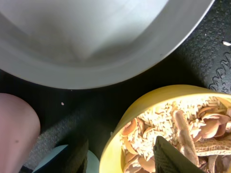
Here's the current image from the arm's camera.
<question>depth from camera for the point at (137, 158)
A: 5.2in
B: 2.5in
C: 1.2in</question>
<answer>A</answer>
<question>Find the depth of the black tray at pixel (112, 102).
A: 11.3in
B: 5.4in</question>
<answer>B</answer>
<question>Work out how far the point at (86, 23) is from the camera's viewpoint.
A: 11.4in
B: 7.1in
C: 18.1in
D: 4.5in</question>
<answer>D</answer>
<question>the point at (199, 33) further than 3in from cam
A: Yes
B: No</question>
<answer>A</answer>
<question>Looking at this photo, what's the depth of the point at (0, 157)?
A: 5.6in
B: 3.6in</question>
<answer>B</answer>
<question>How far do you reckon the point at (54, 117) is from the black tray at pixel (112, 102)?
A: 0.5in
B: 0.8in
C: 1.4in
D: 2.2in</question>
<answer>D</answer>
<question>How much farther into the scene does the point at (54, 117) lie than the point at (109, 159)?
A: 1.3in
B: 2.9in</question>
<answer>A</answer>
